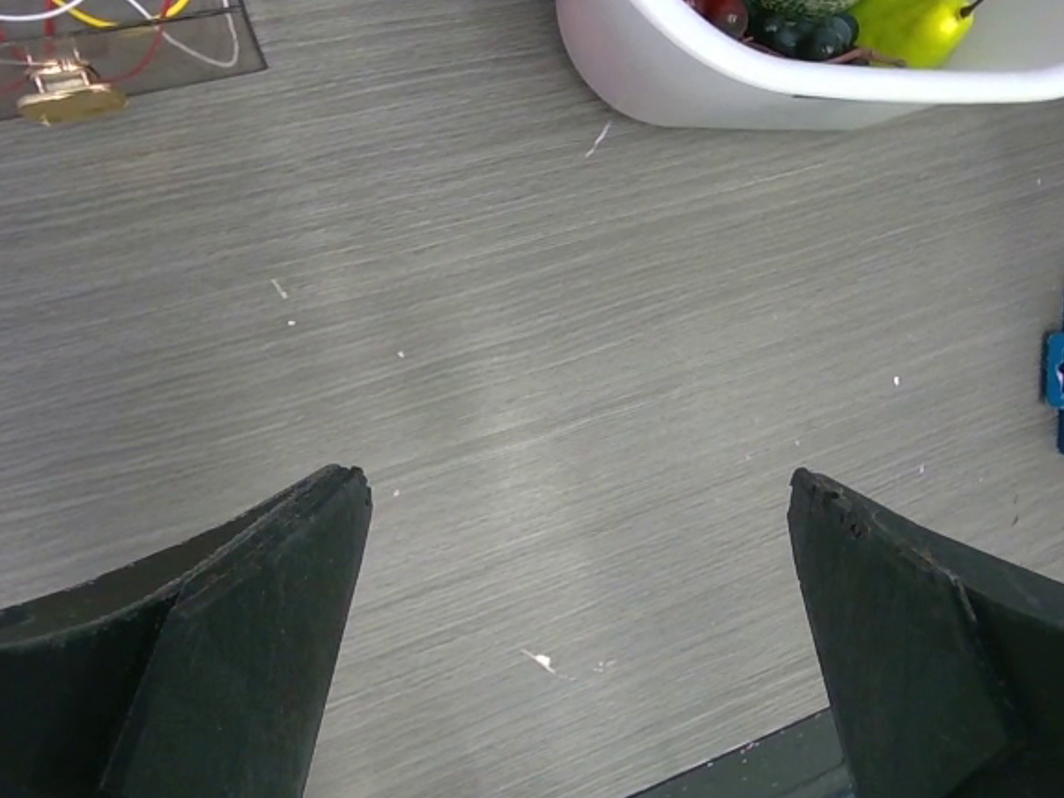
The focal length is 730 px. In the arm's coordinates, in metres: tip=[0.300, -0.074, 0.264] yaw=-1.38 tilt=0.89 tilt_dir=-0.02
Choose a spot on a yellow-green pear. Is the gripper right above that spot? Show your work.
Yellow-green pear: pixel (915, 8)
Spot straight below the gripper: (462, 419)
Error right in the picture ~ 0.215 m
Error up in the picture ~ 0.208 m
Picture right, in the arm's axes = (cos(yaw), sin(yaw)) = (cos(-1.38), sin(-1.38)) = (0.190, -0.982)
Picture up, in the arm's axes = (-sin(yaw), cos(yaw)) = (0.982, 0.190)
Move = error right * picture right + error up * picture up = 0.215 * (0.190, -0.982) + 0.208 * (0.982, 0.190) = (0.245, -0.172) m
New position = tip + move = (0.300, -0.074) + (0.245, -0.172) = (0.545, -0.246) m
Length of the move = sqrt(0.245**2 + (-0.172)**2) = 0.299 m
Lined up (within 0.02 m)? 0.299 >= 0.02, so no
